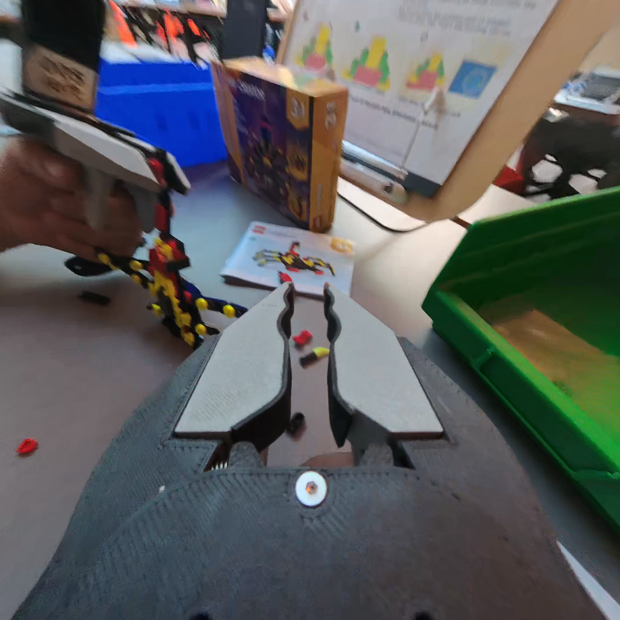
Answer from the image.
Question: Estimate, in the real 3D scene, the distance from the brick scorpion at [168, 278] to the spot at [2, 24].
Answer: 3354 mm

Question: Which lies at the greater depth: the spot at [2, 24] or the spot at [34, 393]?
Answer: the spot at [2, 24]

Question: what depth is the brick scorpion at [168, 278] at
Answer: 177 mm

